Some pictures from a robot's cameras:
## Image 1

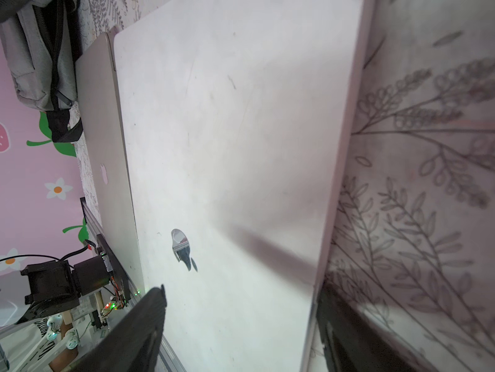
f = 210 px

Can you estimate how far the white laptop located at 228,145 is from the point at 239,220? I'd say 0.039 metres.
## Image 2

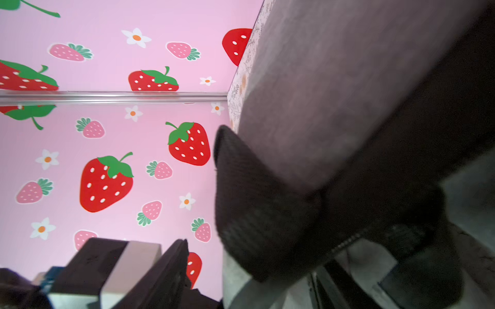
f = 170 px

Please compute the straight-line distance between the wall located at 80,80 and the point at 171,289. Looks like 0.762 metres.
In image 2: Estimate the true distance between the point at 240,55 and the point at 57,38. Looks like 0.467 metres.
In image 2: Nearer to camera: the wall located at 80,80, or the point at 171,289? Closer: the point at 171,289
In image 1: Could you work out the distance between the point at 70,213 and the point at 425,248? Looks like 0.843 metres.
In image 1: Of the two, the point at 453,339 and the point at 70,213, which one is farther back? The farther one is the point at 70,213.
